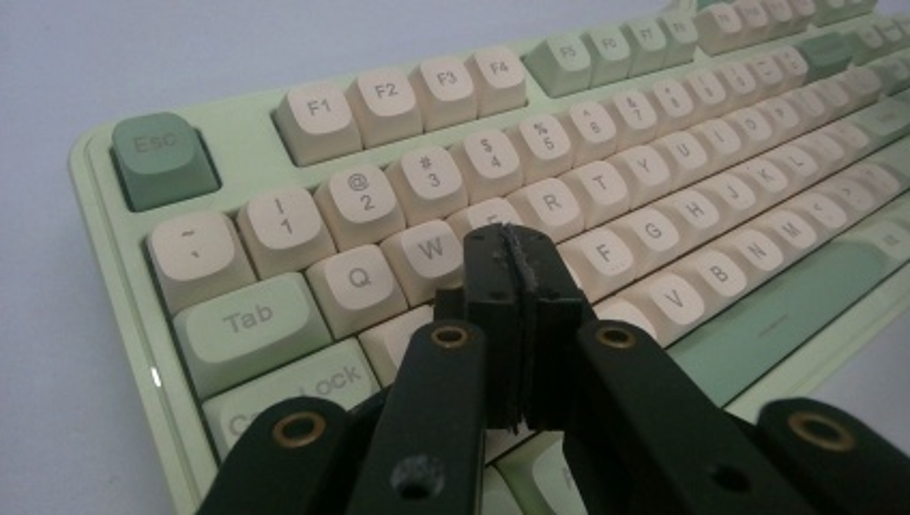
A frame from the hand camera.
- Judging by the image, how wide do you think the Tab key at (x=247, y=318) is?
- 0.7 in
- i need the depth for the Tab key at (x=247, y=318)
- 3.6 in
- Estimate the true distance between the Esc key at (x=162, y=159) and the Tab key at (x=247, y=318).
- 1.6 in
